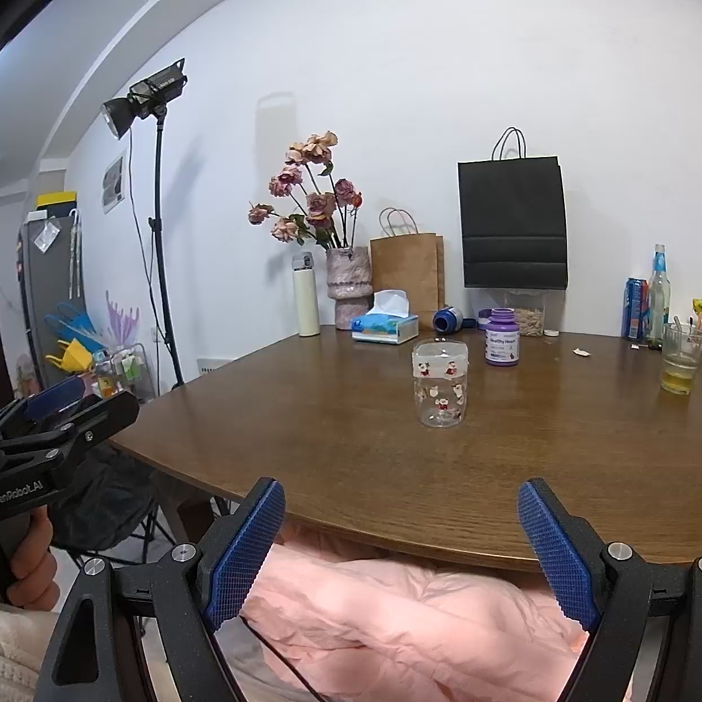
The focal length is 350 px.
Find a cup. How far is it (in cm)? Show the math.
Position in the image: (439, 381)
Edge pixels: (412, 382), (467, 382)
Span in pixels = 467 - 412 = 55 px
Real span ~ 6.3 cm
Depth = focal length * real span / span in pixels = 350 * 6.3 / 55 = 40.1 cm
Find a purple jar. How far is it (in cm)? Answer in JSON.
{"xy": [502, 345], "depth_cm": 60.6}
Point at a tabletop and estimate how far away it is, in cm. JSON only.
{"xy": [549, 454], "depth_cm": 34.3}
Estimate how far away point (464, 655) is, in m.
0.19
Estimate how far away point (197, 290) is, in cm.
131.2
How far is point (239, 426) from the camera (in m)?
0.45
